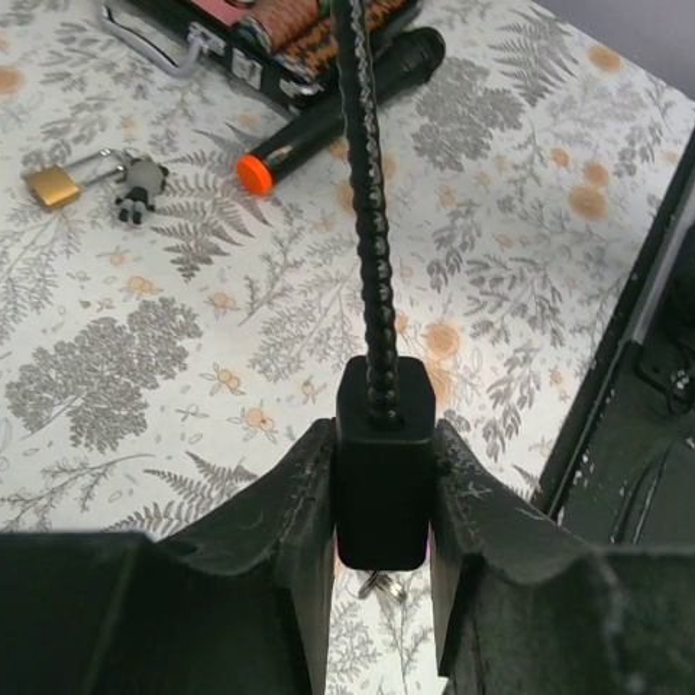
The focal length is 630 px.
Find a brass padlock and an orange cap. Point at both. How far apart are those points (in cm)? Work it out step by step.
Brass padlock: at (57, 184), depth ≈ 45.3 cm
Orange cap: at (254, 173), depth ≈ 48.0 cm
Gap in the image plane ≈ 14.0 cm
Depth gap = 48.0 - 45.3 = 2.7 cm
Total distance = sqrt(gap in the image plane^2 + depth gap^2) = sqrt(14.0^2 + 2.7^2) = 14.3 cm
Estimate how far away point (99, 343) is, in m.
0.42
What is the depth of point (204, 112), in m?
0.53
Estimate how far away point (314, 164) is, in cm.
53.1
